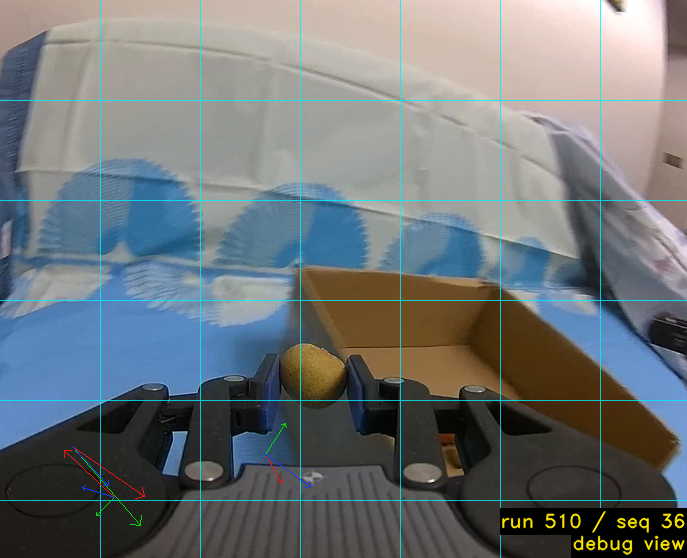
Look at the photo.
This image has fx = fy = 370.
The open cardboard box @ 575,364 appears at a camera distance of 35.6 cm.
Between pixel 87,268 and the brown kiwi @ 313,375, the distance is 53.1 cm.
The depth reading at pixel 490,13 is 79.2 cm.
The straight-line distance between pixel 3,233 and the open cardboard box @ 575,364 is 77.2 cm.
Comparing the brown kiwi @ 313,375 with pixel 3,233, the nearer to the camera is the brown kiwi @ 313,375.
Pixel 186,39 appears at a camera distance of 47.0 cm.
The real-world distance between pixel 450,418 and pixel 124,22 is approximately 68.1 cm.
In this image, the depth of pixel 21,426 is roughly 22.6 cm.
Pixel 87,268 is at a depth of 48.8 cm.
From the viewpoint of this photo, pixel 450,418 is 9.7 cm away.
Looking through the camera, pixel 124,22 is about 42.2 cm away.
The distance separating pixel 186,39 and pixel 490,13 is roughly 82.9 cm.
